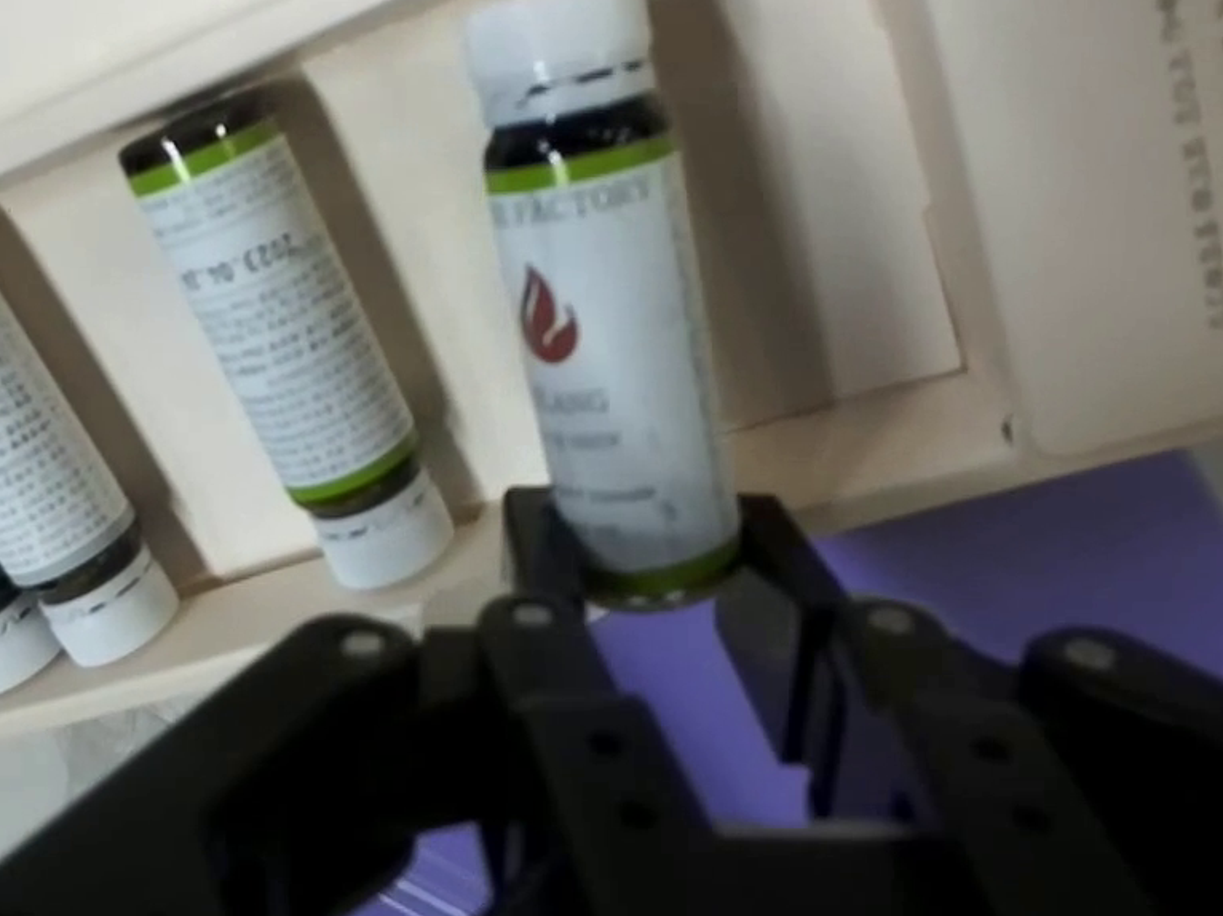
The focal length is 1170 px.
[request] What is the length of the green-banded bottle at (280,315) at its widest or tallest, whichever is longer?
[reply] I'd guess 3.1 inches.
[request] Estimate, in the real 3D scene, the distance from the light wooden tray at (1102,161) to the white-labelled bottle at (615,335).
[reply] 2.4 inches or so.
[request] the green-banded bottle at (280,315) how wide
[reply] Around 0.9 inches, I'd say.
